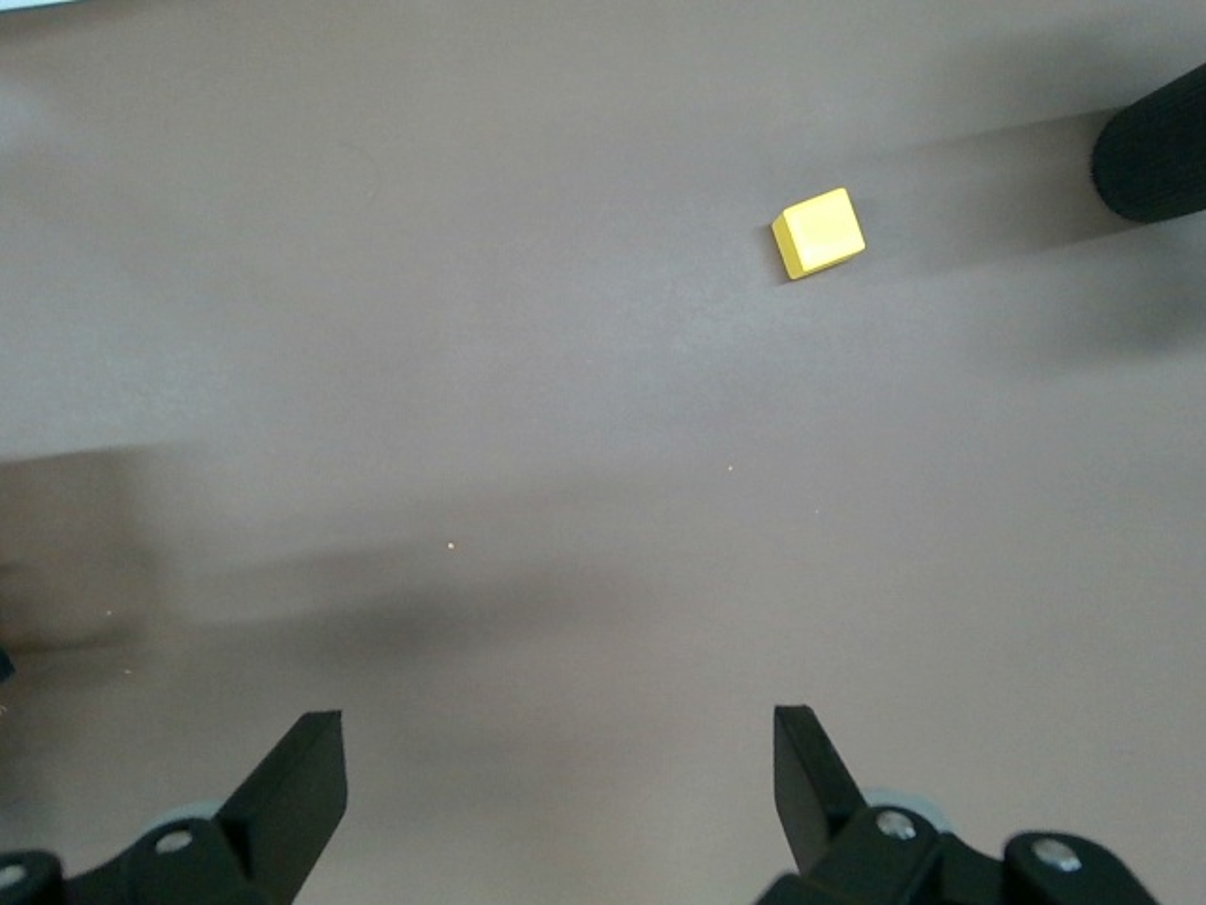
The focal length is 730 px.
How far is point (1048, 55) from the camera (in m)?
0.573
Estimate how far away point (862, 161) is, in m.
0.585
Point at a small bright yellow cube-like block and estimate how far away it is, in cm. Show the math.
Position in the image: (818, 234)
Edge pixels: (778, 248), (856, 219)
Size in pixels = sqrt((856 - 778)**2 + (248 - 219)**2) = 83 px
Physical size ~ 6.1 cm
Depth = focal length * physical size / size in pixels = 730 * 6.1 / 83 = 53.7 cm
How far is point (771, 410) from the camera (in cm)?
60.7
